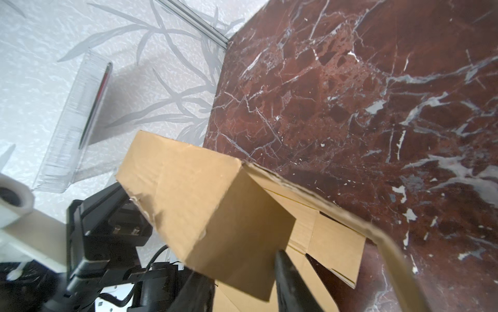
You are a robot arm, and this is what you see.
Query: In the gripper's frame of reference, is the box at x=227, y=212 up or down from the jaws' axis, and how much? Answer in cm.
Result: Up by 3 cm.
